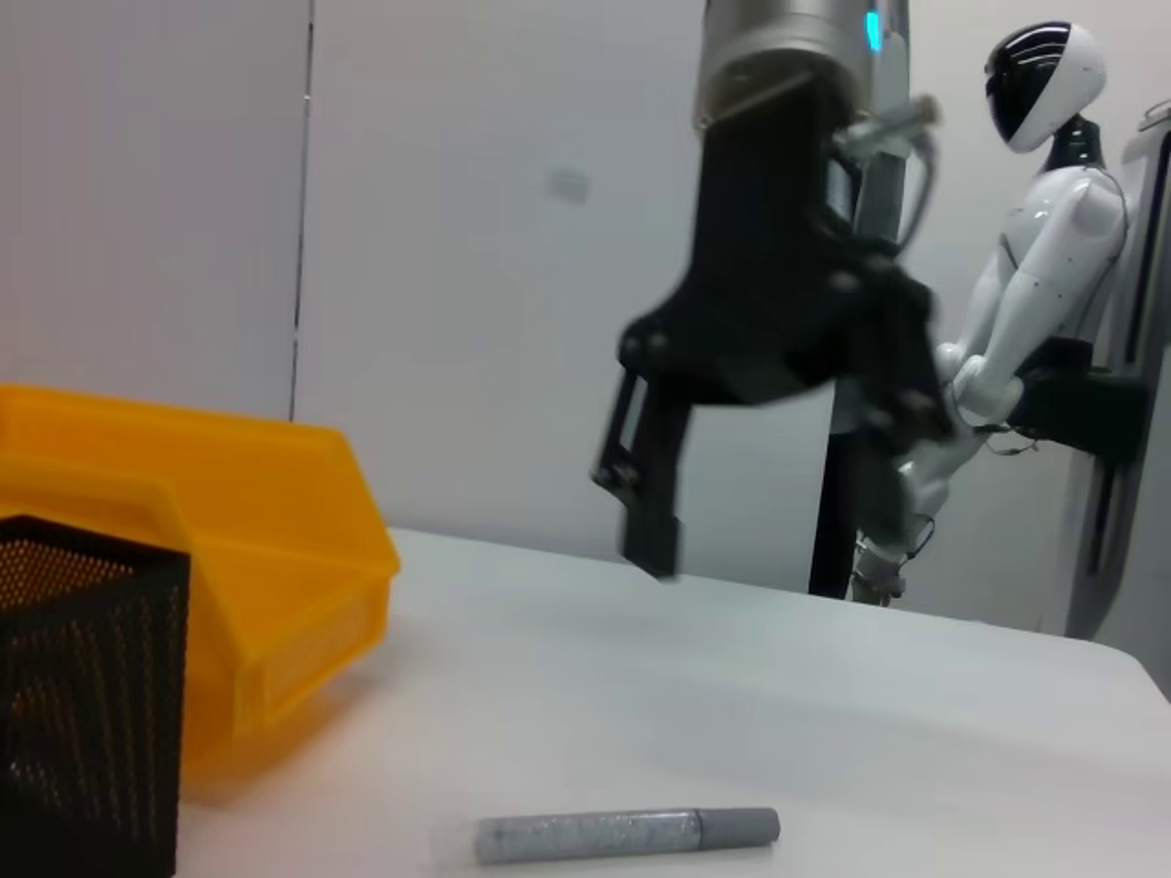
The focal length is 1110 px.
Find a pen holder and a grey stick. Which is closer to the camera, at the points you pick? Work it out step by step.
Pen holder: pixel (83, 695), depth: about 31.3 cm
Grey stick: pixel (626, 836), depth: about 40.2 cm
Compare the depths: 31.3 < 40.2
Answer: pen holder
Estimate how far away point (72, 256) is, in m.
0.608
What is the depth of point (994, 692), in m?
0.607
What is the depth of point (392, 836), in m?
0.403
